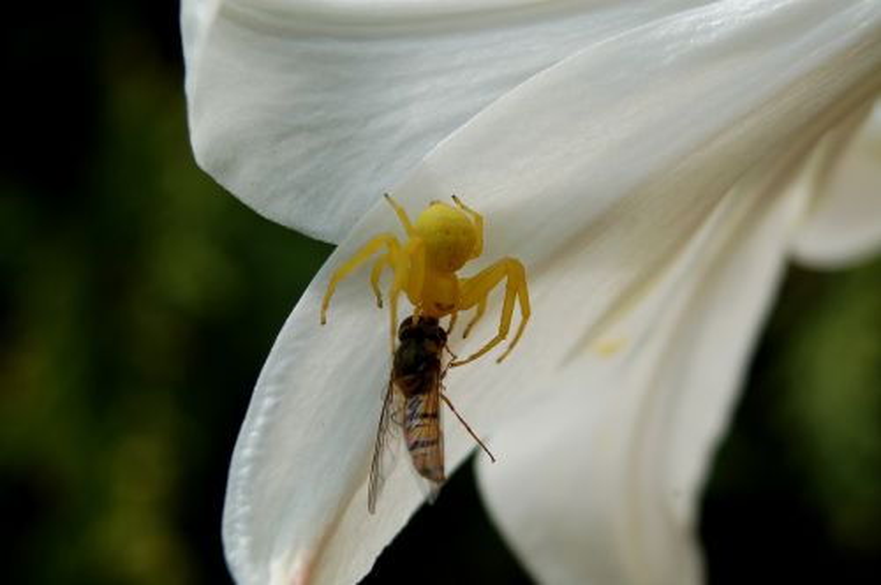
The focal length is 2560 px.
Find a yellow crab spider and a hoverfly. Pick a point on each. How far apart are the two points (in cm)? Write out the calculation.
Yellow crab spider: pixel (439, 272), depth ≈ 14.5 cm
Hoverfly: pixel (416, 406), depth ≈ 14.9 cm
Offset across the image ≈ 0.8 cm
Depth offset = 14.9 - 14.5 = 0.4 cm
Straight-line distance = sqrt(offset across the image^2 + depth offset^2) = sqrt(0.8^2 + 0.4^2) = 0.9 cm
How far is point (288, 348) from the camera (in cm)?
13.8
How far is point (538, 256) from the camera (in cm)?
14.2
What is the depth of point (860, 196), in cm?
19.3
